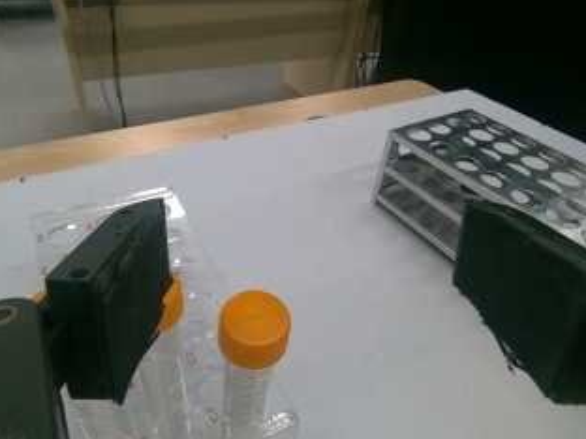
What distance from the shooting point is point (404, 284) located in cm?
30.0

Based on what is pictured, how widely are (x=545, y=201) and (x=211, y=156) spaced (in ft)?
0.937

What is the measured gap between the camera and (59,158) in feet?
1.362

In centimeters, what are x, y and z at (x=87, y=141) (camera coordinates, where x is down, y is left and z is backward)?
(-8.8, 23.3, -44.7)

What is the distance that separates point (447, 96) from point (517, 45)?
668mm

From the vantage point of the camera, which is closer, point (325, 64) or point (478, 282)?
point (478, 282)

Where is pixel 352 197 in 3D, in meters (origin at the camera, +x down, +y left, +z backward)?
(-0.020, -0.054, -0.378)

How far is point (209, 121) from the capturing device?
51.0 centimetres

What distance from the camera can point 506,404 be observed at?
237mm

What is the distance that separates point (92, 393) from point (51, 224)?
0.564ft

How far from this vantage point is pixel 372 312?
10.91 inches

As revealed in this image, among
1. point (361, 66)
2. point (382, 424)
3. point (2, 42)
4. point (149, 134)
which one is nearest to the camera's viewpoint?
point (382, 424)

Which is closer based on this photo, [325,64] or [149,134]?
[149,134]

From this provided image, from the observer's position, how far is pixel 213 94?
2.134 m

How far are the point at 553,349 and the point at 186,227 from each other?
0.181m

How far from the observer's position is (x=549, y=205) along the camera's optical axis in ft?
0.863

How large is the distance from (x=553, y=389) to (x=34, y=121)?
222.8 cm

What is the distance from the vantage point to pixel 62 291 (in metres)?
0.063

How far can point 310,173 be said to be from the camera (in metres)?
0.403

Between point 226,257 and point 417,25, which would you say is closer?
point 226,257

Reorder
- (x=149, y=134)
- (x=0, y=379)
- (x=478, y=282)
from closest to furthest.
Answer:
(x=0, y=379)
(x=478, y=282)
(x=149, y=134)

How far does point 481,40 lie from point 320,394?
124.2 cm

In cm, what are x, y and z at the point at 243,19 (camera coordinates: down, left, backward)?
(-74.2, 18.6, -149.7)
